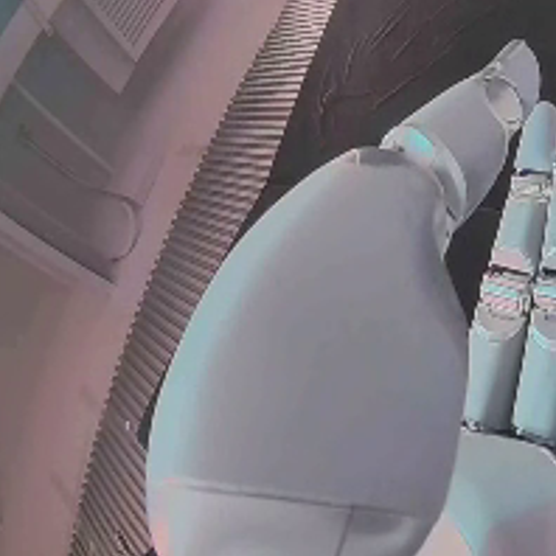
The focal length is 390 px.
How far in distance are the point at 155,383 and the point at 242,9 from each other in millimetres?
1598

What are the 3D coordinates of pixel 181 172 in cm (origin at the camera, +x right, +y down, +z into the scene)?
(-43.8, -35.1, 170.2)

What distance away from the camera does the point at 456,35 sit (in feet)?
3.080

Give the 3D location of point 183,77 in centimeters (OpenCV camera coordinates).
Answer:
(-54.1, -80.6, 196.1)

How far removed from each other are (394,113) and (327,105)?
11.34 inches

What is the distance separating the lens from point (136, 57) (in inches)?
75.80

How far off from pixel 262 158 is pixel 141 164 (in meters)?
0.789

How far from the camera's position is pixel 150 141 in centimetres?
187.4

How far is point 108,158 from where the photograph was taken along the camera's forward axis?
6.449ft

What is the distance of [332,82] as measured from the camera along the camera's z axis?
4.039 feet

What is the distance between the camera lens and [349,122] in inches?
43.37

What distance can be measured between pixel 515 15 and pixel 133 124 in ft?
6.035

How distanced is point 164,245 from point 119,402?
0.516 m

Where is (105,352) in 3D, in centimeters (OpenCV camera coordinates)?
(-72.1, 24.9, 158.4)

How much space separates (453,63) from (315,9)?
84.3cm

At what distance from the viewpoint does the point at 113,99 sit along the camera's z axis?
193.1 cm

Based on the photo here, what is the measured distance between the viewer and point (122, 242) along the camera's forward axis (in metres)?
1.735

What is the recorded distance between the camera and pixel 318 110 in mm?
1218
